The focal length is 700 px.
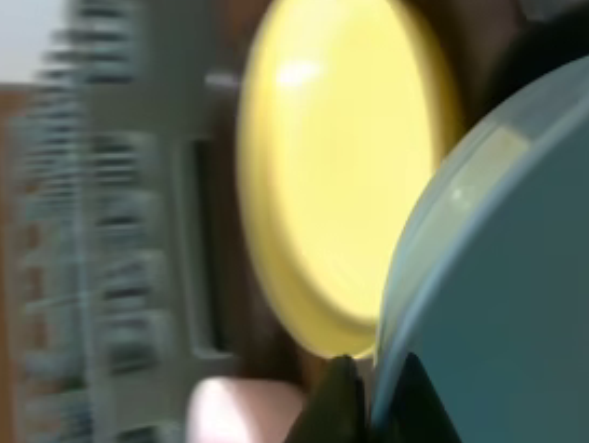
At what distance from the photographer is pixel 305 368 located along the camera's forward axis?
0.412 m

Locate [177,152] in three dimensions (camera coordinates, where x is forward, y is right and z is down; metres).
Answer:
(0.484, -0.077, -0.048)

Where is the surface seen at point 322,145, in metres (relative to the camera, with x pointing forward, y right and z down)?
(0.364, 0.016, -0.040)

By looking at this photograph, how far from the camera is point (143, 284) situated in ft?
1.538

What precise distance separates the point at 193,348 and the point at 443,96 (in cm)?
27.5

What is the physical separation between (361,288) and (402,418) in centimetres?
27.0

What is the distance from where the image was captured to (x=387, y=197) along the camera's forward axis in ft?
1.035

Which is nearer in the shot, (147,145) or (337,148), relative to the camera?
(337,148)

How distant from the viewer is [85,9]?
473 millimetres

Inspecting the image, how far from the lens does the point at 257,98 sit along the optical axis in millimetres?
397

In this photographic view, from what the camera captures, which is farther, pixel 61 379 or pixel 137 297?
pixel 61 379

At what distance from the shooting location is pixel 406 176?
29.8 centimetres

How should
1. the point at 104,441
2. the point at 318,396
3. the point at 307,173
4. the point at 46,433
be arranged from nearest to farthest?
the point at 318,396
the point at 307,173
the point at 104,441
the point at 46,433

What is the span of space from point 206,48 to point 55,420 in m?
0.530

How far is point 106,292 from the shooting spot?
1.512ft

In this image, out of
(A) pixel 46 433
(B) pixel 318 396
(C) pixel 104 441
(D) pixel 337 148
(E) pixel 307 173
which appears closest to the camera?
(B) pixel 318 396

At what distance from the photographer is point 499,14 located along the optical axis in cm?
24.4

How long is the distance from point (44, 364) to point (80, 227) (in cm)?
48.0

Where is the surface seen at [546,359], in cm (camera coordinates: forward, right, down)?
(13.1, 4.8, 2.6)

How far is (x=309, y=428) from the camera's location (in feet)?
0.249

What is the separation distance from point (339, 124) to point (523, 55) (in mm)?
163

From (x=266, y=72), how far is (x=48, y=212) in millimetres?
571

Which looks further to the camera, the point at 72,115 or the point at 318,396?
the point at 72,115
